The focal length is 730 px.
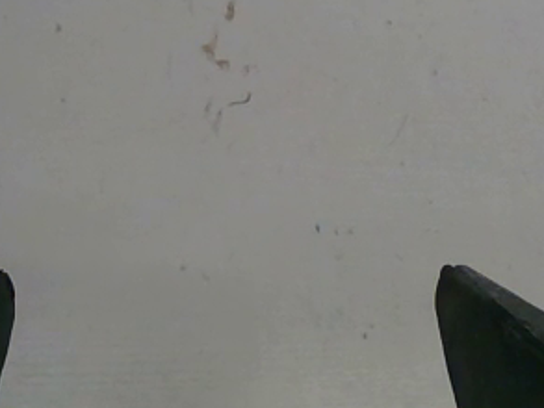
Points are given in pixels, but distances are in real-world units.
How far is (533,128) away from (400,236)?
4.69 inches

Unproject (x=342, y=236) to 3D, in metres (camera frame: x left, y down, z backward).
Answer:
(-0.039, 0.017, -0.404)

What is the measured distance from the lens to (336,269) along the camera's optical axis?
39.6 cm

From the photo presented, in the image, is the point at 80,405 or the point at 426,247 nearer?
the point at 80,405

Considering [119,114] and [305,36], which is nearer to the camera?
[119,114]

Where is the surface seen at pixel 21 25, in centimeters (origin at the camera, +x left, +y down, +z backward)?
(15.2, -10.9, -43.1)

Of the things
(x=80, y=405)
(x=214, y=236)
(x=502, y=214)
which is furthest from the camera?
(x=502, y=214)

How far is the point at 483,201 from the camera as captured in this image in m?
0.42

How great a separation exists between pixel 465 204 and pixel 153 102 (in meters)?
0.19

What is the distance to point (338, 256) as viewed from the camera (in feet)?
1.31

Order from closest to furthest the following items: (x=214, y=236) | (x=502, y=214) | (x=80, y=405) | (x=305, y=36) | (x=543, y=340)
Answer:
(x=543, y=340), (x=80, y=405), (x=214, y=236), (x=502, y=214), (x=305, y=36)

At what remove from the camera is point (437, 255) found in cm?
40.7

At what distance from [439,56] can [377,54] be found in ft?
0.13

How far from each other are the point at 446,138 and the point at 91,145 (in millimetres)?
210

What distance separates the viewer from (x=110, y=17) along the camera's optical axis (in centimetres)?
44.2

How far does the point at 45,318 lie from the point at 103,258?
41mm

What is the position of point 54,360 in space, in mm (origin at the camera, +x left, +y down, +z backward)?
(106, 76, -358)

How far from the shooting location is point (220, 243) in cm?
39.3

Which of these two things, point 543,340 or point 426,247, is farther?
point 426,247

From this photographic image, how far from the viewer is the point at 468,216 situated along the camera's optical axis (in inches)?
16.51

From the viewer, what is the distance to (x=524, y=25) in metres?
0.48

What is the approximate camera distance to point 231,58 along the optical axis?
441 mm

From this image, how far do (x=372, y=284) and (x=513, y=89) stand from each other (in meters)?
0.17
